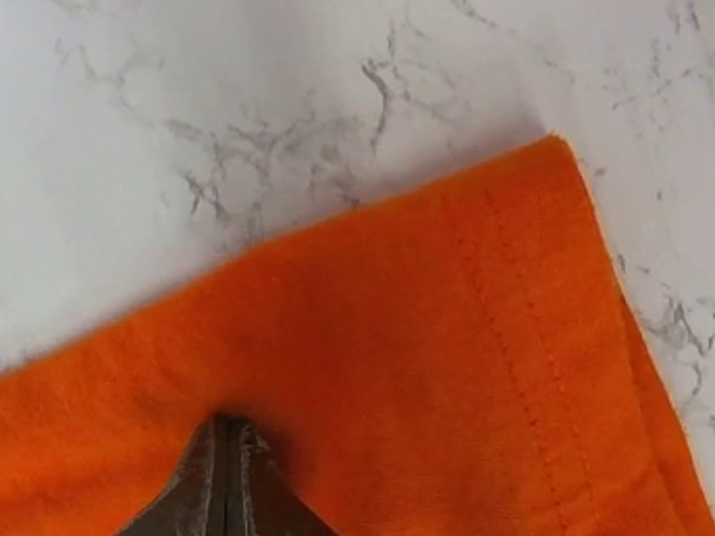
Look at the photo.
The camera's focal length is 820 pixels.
Report the depth value at the surface at (626, 77). Round it. Say it as you would aloud.
Answer:
Fifteen centimetres.
Any idea how far the orange hem at pixel (493, 370) is from the surface at (277, 117)? Round it. Say it as you would aloud.
Answer:
Six centimetres.
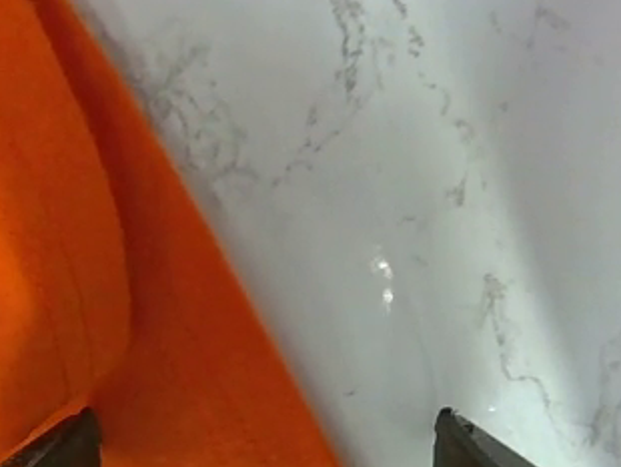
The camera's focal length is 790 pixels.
Report the depth value at the surface at (487, 321). Round it. Say it as you would aloud.
Answer:
Fifteen centimetres.
Any idea how far the surface at (29, 409) is from the surface at (363, 421)? Round it. Say it as you would aloud.
Answer:
Six centimetres.
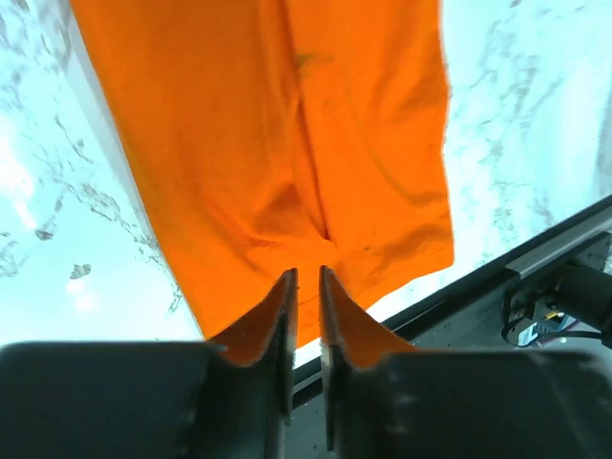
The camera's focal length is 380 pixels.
Report the depth value at the surface at (10, 174). Round it. Say it as you would aloud.
Answer:
Sixteen centimetres.
Any idea how far the orange cloth at pixel (287, 143) is from the surface at (474, 183)? Round it. Say it as you would aloud.
Answer:
Nineteen centimetres.
